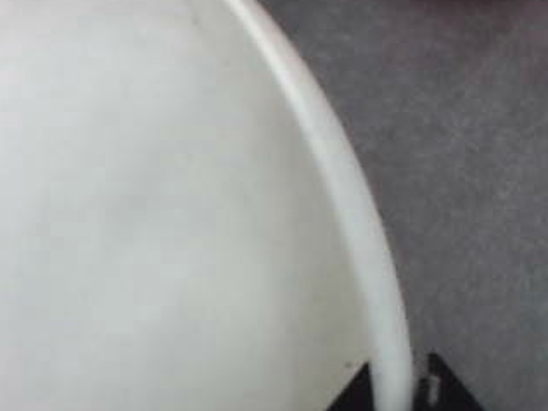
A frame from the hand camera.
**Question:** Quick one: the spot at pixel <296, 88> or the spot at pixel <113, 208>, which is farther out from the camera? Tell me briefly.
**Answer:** The more distant is the spot at pixel <113, 208>.

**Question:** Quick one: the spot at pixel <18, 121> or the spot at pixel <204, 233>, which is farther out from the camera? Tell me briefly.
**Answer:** The more distant is the spot at pixel <18, 121>.

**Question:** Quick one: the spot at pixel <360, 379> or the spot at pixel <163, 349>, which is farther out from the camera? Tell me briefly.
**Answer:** The more distant is the spot at pixel <163, 349>.

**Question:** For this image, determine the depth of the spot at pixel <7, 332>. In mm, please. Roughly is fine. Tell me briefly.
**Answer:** Its depth is about 219mm.

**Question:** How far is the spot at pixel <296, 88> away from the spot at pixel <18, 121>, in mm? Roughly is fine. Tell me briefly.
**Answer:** Best guess: 114mm.

